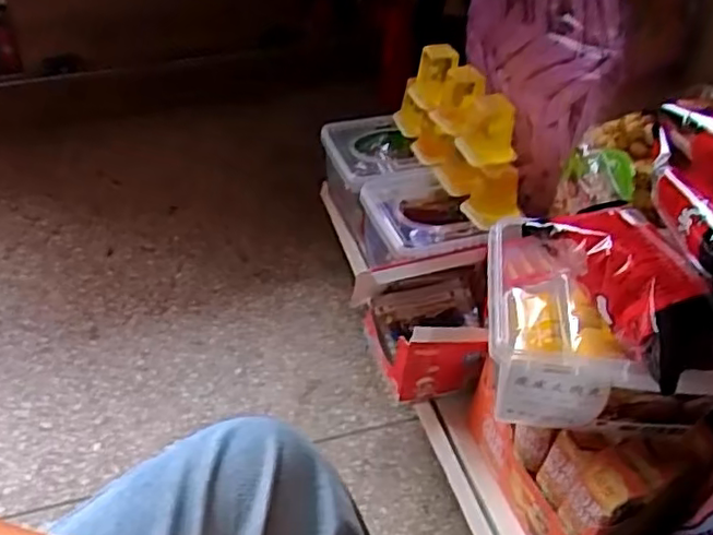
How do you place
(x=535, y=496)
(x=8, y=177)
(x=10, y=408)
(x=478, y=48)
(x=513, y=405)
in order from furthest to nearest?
(x=8, y=177) → (x=478, y=48) → (x=10, y=408) → (x=535, y=496) → (x=513, y=405)

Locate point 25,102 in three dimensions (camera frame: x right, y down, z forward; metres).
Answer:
(-0.692, -0.346, 1.436)

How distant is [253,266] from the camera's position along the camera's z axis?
3.824 ft

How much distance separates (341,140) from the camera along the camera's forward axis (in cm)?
103.3

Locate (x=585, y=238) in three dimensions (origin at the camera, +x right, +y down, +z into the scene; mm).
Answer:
(181, -23, 543)

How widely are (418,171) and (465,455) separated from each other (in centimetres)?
41.0

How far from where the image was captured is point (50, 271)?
44.92 inches

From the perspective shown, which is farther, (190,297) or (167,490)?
(190,297)

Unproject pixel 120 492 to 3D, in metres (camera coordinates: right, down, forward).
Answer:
(-0.147, 0.141, 0.429)

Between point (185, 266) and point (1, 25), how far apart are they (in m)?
0.653

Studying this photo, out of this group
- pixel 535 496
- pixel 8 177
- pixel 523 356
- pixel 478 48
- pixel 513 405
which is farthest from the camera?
pixel 8 177

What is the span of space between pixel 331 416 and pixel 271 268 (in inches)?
12.86

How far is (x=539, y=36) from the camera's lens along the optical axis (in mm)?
870

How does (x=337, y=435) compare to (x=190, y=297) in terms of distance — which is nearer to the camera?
(x=337, y=435)

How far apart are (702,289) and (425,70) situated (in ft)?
1.918

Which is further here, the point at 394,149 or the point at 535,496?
the point at 394,149

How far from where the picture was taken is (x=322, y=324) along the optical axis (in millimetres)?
1076

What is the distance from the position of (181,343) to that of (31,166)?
2.116ft

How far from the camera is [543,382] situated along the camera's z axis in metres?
0.544

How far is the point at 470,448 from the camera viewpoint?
2.553 ft

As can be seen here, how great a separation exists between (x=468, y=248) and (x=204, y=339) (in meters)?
0.419

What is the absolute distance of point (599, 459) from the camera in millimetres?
582

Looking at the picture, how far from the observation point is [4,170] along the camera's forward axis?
137.3cm
